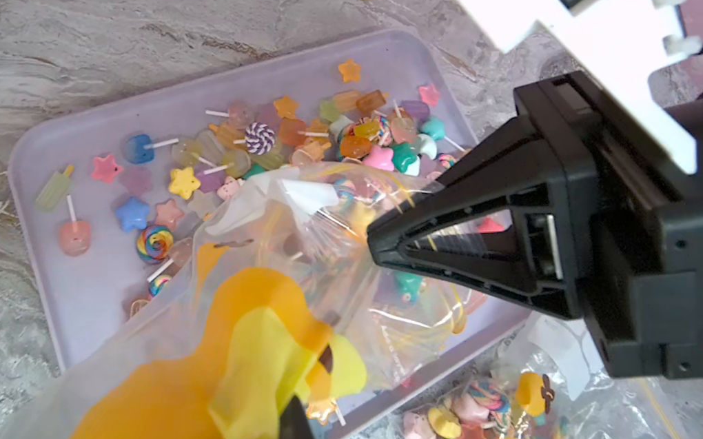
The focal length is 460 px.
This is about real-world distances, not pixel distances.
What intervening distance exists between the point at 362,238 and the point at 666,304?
0.339ft

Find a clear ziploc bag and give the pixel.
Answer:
(244, 319)

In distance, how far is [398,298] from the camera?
9.02 inches

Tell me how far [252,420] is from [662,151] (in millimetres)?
148

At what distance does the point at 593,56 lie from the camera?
0.151 meters

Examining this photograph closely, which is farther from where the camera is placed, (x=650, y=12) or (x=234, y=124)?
(x=234, y=124)

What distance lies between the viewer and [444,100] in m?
0.461

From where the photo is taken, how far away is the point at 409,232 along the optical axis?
8.26 inches

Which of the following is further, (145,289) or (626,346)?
(145,289)

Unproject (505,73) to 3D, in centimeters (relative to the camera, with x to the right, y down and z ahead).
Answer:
(15.6, -14.7, 51.7)

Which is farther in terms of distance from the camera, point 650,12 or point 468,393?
point 468,393

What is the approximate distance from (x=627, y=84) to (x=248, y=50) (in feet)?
1.007

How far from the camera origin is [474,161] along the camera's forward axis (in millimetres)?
201

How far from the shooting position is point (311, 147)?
0.374m

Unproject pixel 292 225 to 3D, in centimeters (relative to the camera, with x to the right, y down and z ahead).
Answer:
(-2.6, 0.2, 19.8)

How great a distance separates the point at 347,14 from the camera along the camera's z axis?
0.445 m

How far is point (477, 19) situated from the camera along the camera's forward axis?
150 millimetres

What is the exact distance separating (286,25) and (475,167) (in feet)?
0.921
